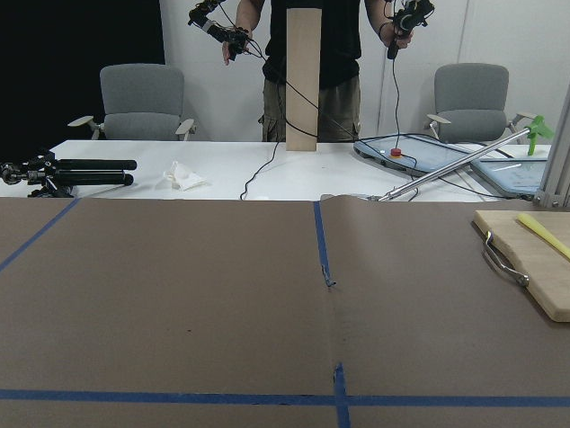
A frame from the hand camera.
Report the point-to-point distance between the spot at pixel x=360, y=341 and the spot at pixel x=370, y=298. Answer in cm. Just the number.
7.1

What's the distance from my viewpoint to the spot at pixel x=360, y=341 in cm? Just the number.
40.7

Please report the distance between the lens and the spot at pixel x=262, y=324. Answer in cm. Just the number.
42.9

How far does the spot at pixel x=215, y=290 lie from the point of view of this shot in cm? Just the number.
47.9

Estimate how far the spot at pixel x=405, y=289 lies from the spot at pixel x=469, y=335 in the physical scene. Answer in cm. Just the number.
8.7

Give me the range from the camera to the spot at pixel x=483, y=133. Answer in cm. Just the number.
233.4

